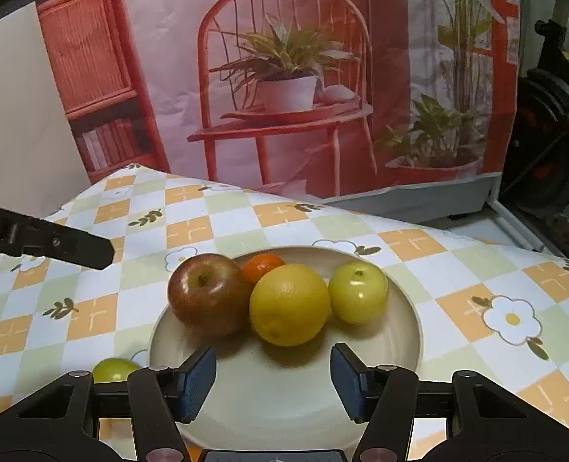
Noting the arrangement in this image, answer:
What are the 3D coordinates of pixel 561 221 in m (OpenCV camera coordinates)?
(0.990, -0.062, 1.022)

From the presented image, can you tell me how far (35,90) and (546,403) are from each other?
4.452 ft

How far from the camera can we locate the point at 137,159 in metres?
0.825

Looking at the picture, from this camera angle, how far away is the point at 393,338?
250 mm

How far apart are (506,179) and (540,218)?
0.185 metres

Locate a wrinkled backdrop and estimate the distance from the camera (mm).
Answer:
(289, 71), 799 mm

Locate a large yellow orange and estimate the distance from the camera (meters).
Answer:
(290, 304), 0.234 meters

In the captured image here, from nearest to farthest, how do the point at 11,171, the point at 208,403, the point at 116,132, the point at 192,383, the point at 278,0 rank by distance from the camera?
1. the point at 192,383
2. the point at 208,403
3. the point at 278,0
4. the point at 116,132
5. the point at 11,171

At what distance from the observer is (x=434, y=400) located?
86mm

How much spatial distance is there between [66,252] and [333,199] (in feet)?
2.905

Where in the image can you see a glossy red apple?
(207, 293)

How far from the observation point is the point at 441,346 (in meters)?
0.249

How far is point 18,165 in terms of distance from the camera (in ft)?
3.352

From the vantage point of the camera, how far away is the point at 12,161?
100.8 centimetres

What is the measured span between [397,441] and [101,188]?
626 millimetres

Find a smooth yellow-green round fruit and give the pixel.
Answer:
[358, 291]

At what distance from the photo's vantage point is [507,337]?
0.799ft

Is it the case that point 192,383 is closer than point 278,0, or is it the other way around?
point 192,383

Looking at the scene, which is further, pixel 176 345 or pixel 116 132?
pixel 116 132

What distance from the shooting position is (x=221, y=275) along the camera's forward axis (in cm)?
25.6

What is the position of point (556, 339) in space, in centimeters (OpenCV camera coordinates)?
(22.7, 8.3, 22.9)

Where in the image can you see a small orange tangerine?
(262, 266)
